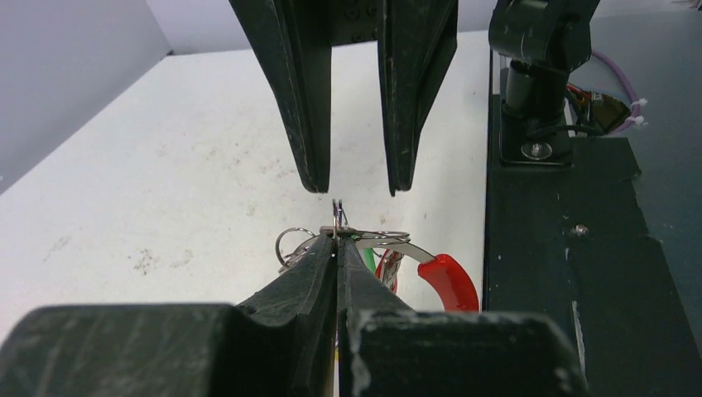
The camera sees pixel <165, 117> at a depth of 24.1 inches.
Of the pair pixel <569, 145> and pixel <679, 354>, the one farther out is pixel <569, 145>.
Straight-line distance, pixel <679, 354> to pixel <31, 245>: 26.1 inches.
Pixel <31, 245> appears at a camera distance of 17.7 inches.
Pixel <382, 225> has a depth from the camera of 14.3 inches.
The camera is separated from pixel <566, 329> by 10.4 inches.
